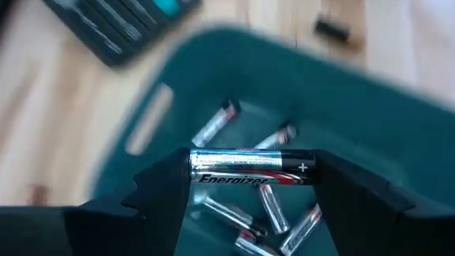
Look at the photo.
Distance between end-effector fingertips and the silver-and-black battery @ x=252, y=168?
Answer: About 1.4 cm.
